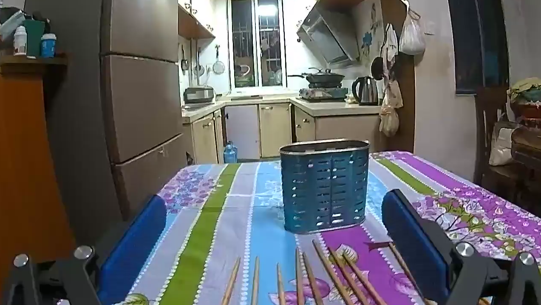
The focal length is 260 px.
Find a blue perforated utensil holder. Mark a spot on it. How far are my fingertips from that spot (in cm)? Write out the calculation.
Where the fingertips would meet: pixel (273, 191), depth ≈ 13.1 cm
Blue perforated utensil holder: pixel (324, 185), depth ≈ 40.3 cm
Ahead = object depth - fingertip depth = 40.3 - 13.1 = 27.2 cm
Right of the fingertips ≈ 8.1 cm
Down from the fingertips ≈ 6.4 cm
Distance = sqrt(ahead^2 + right^2 + down^2) = sqrt(27.2^2 + 8.1^2 + 6.4^2) = 29.1 cm
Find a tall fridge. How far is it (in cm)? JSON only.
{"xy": [137, 54], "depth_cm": 83.5}
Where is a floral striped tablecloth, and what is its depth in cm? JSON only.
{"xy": [210, 216], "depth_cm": 48.2}
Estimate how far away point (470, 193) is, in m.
0.444
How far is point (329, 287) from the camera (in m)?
0.275
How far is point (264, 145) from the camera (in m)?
3.202
